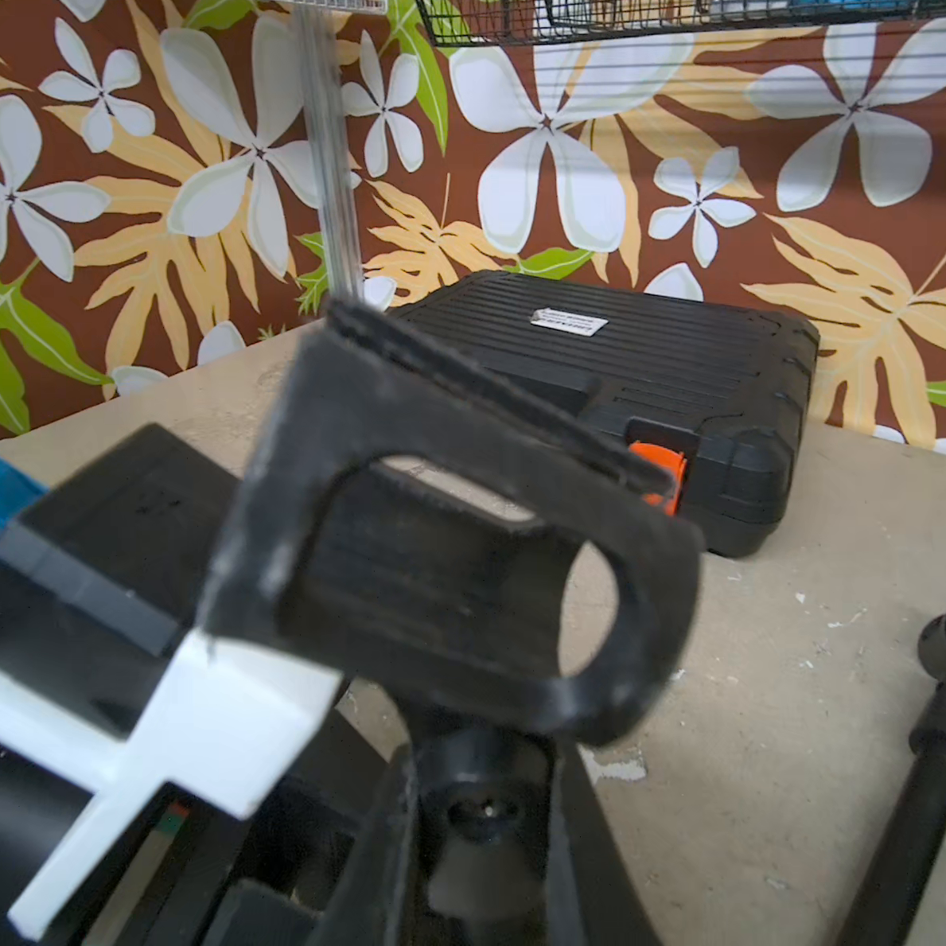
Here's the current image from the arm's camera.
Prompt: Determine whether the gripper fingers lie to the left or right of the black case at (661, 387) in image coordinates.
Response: left

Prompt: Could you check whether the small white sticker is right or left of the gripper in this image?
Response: right

